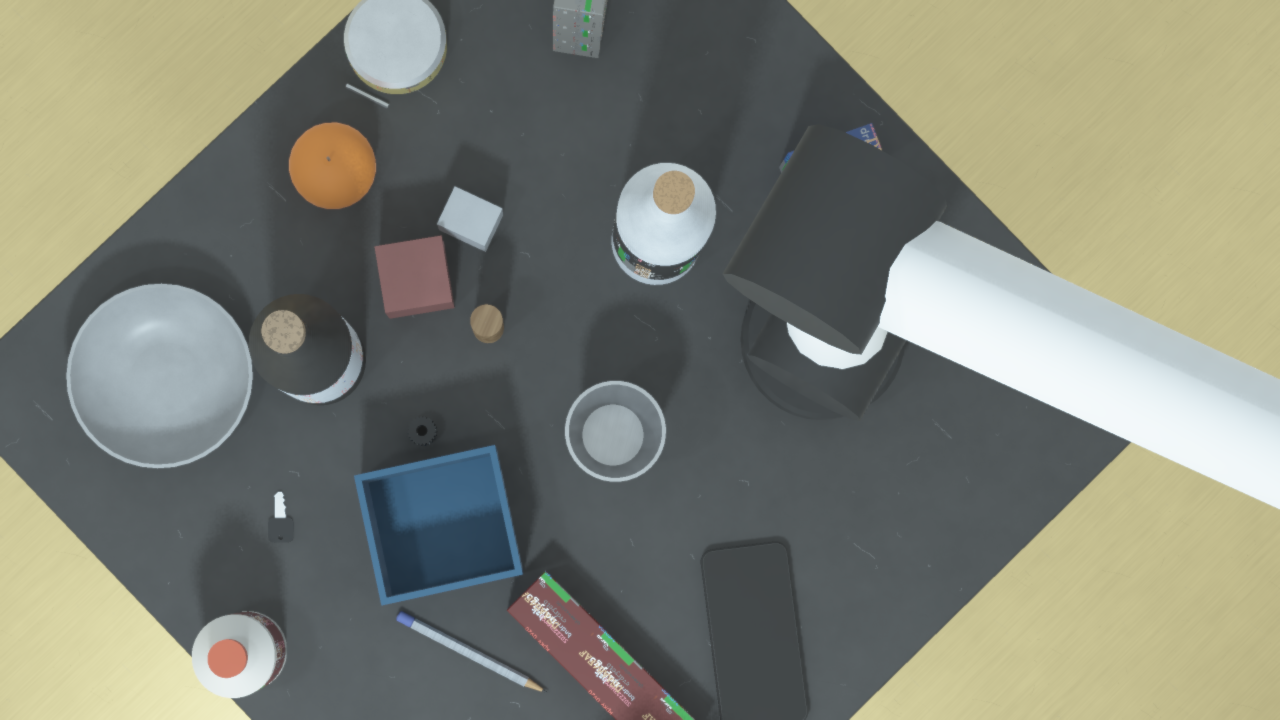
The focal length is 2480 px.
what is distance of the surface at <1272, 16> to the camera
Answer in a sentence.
I'd estimate 10.0 feet.

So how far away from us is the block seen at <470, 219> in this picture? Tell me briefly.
Somewhere near 6.7 feet.

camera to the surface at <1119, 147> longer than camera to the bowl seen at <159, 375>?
yes

